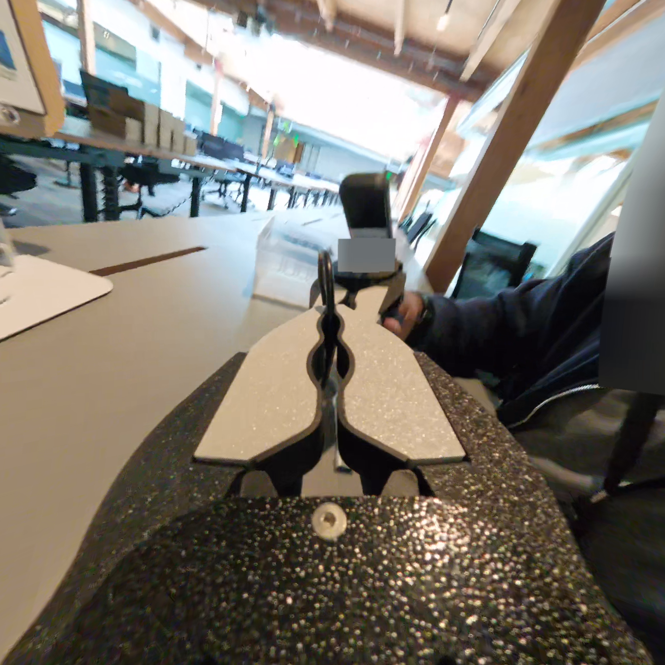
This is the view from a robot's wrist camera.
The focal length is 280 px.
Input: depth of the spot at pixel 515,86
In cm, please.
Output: approximately 139.8 cm
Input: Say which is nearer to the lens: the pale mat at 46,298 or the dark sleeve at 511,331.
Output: the pale mat
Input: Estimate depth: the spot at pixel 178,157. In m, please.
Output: approximately 2.097 m
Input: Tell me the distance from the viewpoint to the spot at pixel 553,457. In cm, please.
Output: approximately 30.3 cm
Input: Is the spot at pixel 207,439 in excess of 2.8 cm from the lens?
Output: yes
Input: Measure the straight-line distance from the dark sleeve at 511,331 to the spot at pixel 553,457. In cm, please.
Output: approximately 19.0 cm
